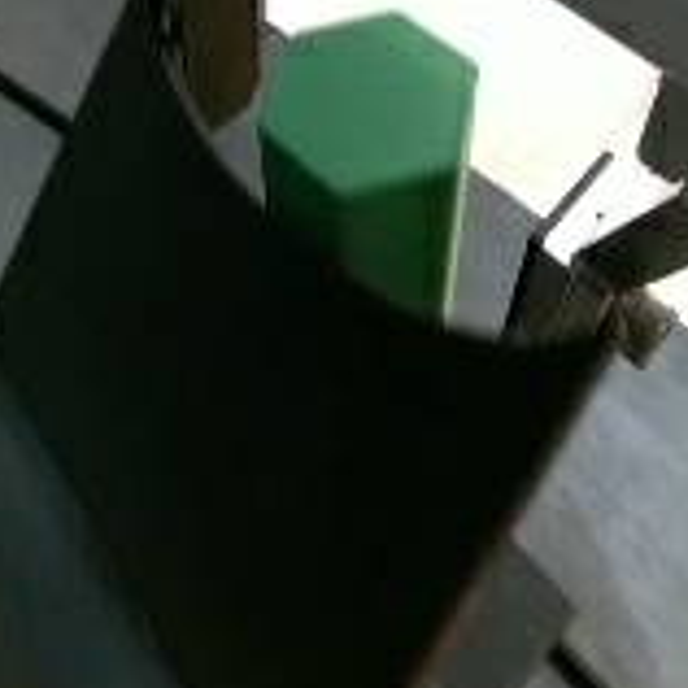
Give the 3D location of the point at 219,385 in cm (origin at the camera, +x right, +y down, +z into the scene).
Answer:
(-2.2, 0.6, 12.1)

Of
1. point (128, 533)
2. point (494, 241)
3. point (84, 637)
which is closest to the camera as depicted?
point (84, 637)

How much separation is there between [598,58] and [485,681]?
51.2 centimetres

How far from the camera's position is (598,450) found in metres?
0.360

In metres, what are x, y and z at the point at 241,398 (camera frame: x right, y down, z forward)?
(-0.018, 0.007, 0.118)

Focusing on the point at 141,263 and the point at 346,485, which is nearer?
the point at 346,485

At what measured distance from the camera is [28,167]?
0.306 m

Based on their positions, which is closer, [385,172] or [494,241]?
[385,172]

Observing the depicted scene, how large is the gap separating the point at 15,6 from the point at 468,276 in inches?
11.75

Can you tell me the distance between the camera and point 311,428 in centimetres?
11.1

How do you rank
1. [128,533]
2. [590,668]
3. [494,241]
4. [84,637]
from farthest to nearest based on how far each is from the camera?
[494,241] → [590,668] → [128,533] → [84,637]

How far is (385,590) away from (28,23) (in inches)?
15.67

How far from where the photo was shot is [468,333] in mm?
101

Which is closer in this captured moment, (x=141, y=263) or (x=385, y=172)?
(x=385, y=172)

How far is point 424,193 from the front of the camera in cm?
11.5

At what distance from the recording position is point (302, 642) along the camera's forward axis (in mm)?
105

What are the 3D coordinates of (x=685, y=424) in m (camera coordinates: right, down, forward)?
(0.184, 0.033, 0.375)

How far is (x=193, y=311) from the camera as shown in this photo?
4.99 inches

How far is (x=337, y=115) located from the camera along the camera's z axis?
0.120 meters

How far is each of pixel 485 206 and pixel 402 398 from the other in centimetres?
39.2

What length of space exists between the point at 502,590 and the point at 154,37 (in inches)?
5.31

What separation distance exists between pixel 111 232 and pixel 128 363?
0.91 inches

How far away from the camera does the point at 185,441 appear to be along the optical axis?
4.84 inches
